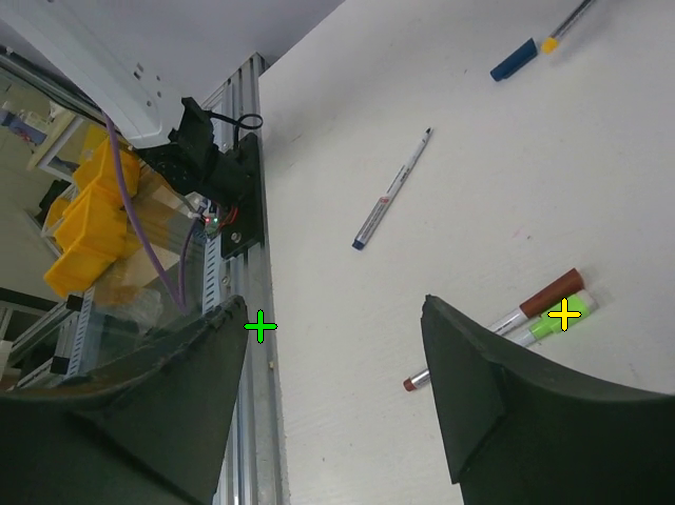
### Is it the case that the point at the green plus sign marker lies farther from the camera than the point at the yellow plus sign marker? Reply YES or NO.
YES

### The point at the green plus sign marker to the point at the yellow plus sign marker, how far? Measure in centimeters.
29.5

